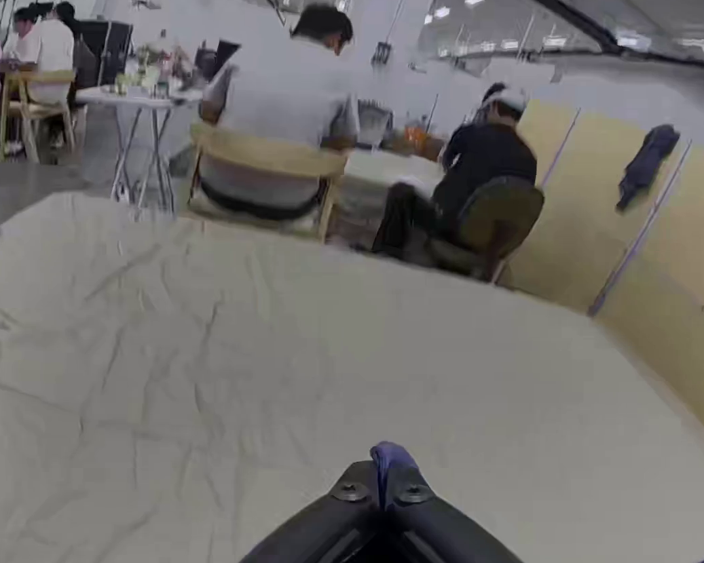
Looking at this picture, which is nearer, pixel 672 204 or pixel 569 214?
pixel 672 204

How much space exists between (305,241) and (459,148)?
3.134 feet

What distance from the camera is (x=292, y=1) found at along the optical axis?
5.949 m

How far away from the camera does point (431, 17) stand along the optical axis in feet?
19.011

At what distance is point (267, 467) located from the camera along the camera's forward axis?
0.460m

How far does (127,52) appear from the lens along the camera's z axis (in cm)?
521.7

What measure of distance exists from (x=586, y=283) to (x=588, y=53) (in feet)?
24.297

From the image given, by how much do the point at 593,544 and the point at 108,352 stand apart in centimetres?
82.9

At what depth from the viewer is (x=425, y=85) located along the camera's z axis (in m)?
6.146

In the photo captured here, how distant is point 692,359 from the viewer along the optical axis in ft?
3.748

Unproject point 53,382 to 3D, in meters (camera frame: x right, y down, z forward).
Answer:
(-0.437, 0.139, 0.443)

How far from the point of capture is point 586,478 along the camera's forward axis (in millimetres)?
562

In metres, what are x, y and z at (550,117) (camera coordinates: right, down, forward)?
(1.443, -1.242, 2.440)

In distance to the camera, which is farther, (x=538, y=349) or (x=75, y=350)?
(x=538, y=349)

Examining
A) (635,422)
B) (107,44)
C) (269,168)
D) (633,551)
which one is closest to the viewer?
(633,551)

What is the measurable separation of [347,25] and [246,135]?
63.2 cm

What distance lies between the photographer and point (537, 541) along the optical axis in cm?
43.3

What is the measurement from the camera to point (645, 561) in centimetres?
39.8

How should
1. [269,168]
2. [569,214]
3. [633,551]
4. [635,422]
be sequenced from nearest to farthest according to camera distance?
[633,551] < [635,422] < [269,168] < [569,214]

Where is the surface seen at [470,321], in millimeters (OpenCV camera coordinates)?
(310, 104, 973)

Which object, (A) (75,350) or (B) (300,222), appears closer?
(A) (75,350)

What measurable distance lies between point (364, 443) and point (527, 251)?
227.7 cm

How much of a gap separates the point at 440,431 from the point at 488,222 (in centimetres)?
119.9
